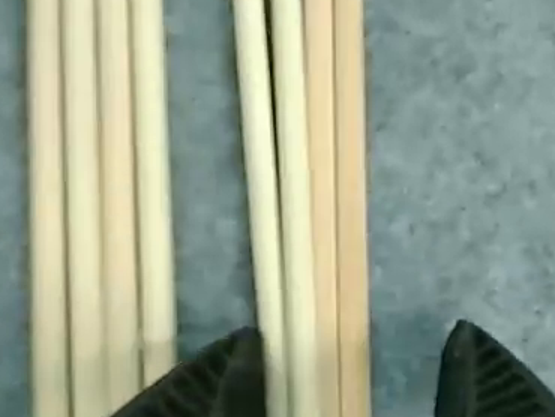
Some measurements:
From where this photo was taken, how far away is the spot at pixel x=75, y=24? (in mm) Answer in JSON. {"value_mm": 144}
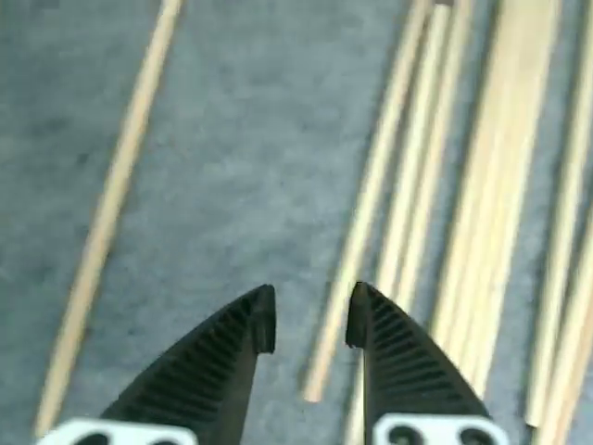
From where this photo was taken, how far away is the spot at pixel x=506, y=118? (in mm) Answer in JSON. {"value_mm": 167}
